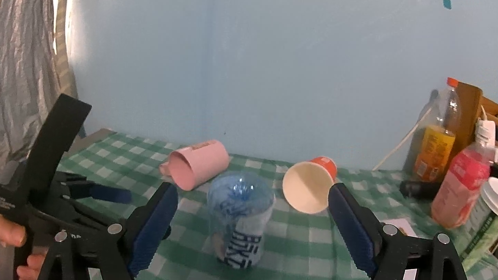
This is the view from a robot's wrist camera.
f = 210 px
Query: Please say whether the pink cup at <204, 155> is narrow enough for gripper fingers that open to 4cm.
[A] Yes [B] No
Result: B
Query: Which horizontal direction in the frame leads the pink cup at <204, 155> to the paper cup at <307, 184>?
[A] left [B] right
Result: B
